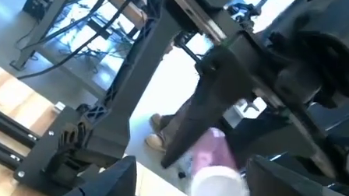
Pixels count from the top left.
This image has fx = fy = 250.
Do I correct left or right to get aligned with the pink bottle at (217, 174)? To center on the pink bottle at (217, 174), the arm must translate right.
